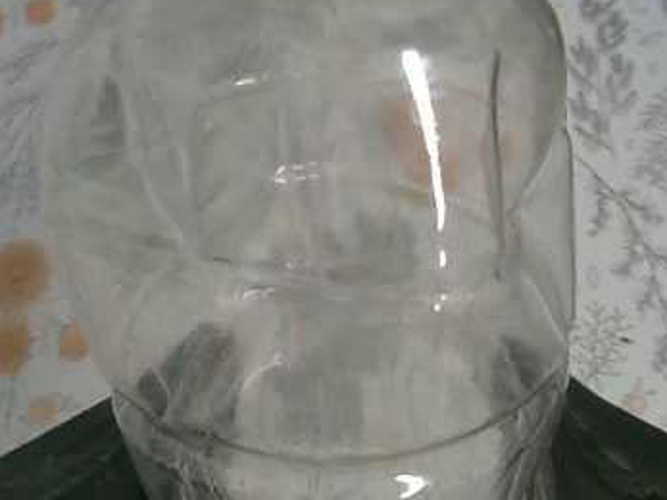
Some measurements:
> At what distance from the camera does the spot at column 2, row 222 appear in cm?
44.0 centimeters
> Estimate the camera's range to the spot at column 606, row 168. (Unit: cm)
38.6 centimeters
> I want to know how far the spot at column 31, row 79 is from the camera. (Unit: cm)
46.8 centimeters
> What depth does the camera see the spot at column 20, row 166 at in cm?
45.0 centimeters
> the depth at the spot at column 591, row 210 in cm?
38.0 centimeters
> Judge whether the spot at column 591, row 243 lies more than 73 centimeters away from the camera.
No
